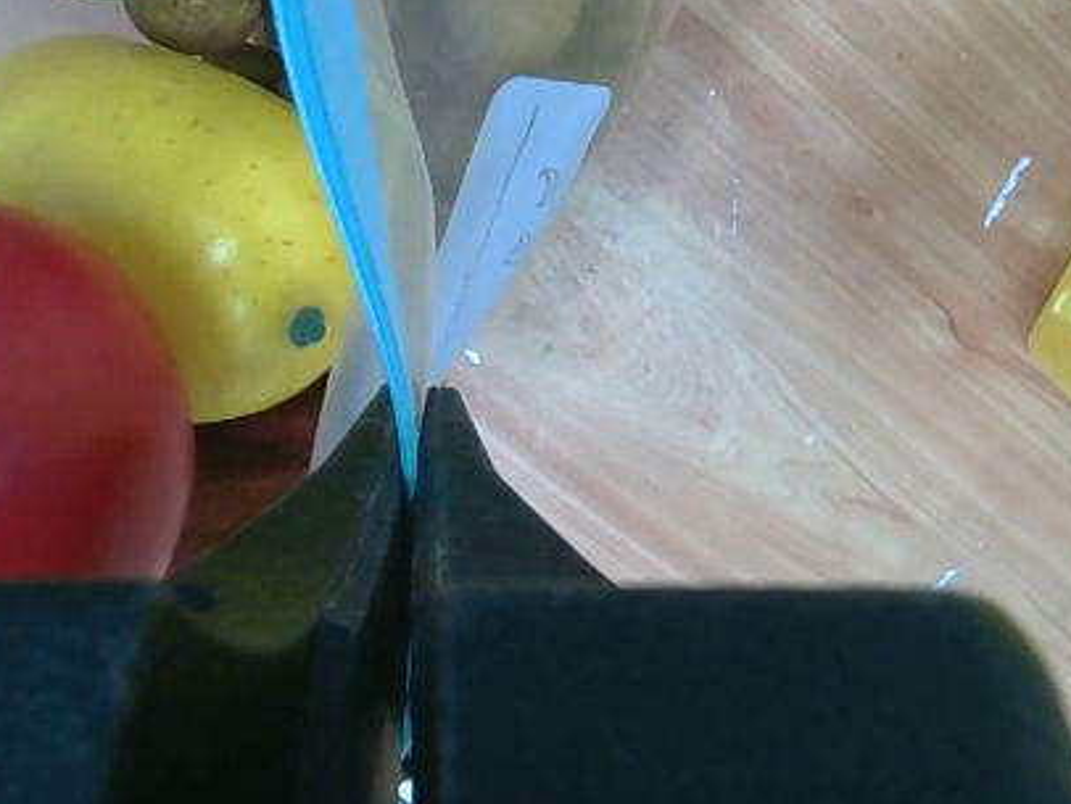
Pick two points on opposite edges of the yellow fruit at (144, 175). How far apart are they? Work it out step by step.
Actual size ≈ 7.6 cm
Edge pixels: (10, 56), (337, 347)
Apparent size = sqrt((337 - 10)^2 + (347 - 56)^2) = 438 px
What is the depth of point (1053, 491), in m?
0.36
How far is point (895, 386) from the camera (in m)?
0.36
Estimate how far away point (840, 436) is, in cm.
36.0
